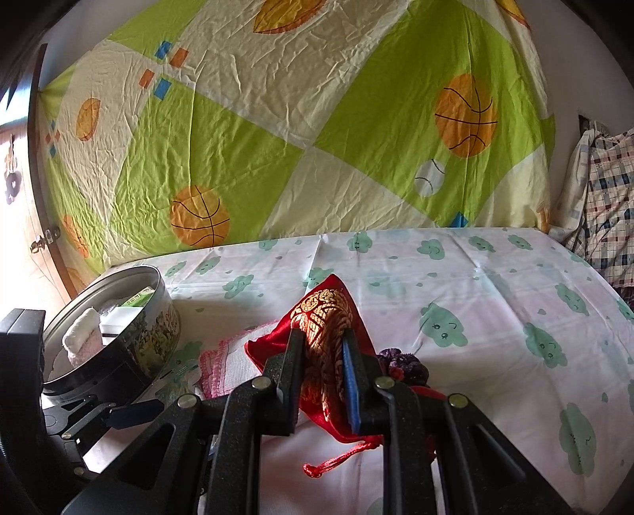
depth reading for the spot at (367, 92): 0.309 m
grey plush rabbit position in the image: grey plush rabbit not visible
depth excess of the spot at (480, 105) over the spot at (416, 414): 0.224 m
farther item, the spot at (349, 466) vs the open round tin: the open round tin
